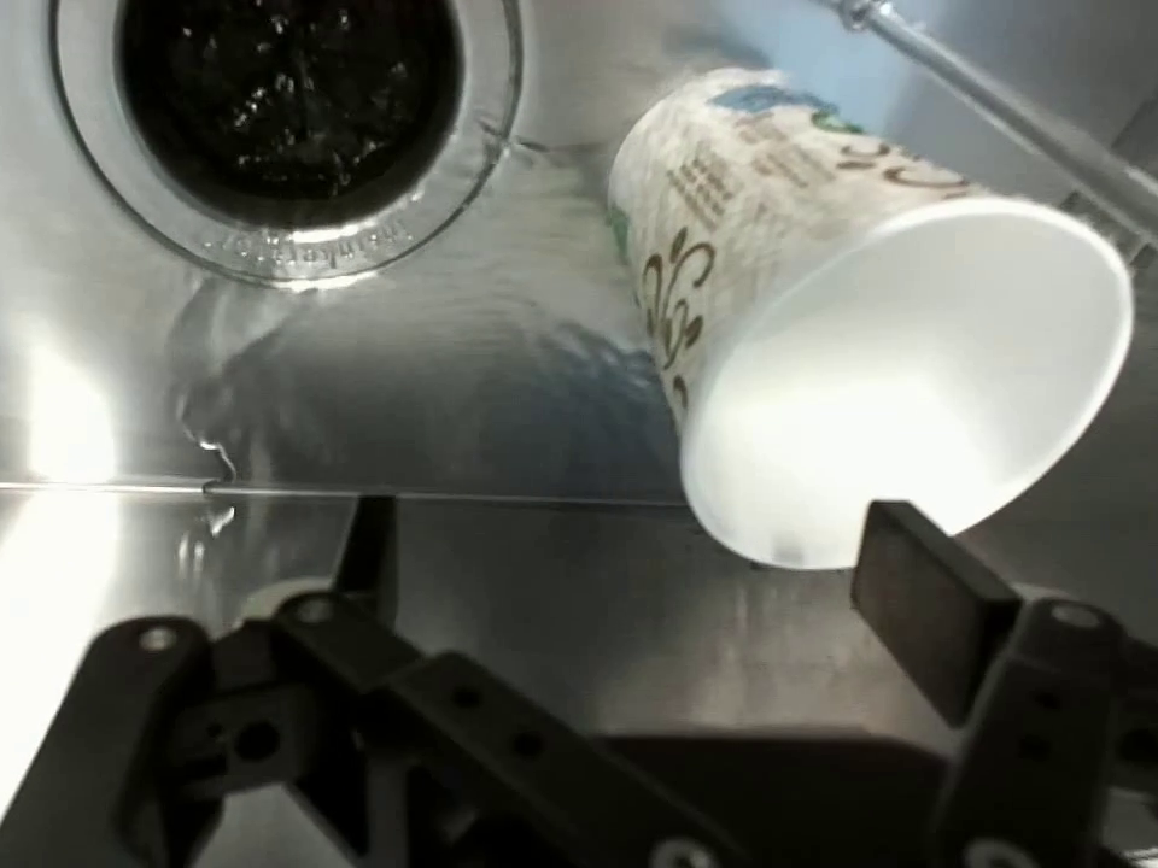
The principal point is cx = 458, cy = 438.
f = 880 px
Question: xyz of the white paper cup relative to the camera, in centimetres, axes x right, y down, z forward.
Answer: (7.8, -2.3, 16.1)

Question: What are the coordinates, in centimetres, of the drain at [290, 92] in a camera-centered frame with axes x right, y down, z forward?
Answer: (-4.7, -9.6, 24.5)

